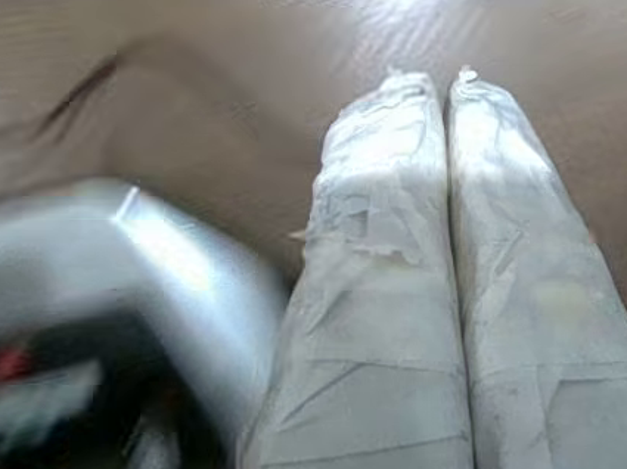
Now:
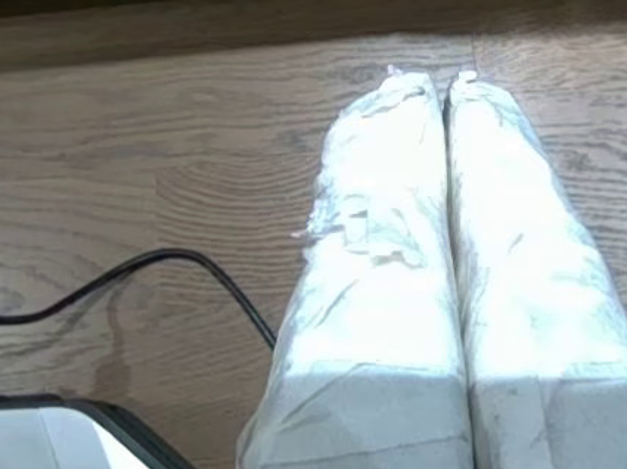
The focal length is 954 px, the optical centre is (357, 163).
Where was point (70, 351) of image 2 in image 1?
[76, 142]
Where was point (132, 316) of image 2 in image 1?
[121, 104]
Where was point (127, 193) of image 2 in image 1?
[88, 3]
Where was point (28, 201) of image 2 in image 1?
[4, 28]
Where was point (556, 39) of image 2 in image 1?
out of view
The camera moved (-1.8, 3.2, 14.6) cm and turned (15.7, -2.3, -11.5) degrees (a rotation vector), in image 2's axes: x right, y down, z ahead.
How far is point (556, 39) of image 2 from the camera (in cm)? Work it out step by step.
In image 1: out of view, so can't triangulate
Depth by eye ~ 89.0 cm
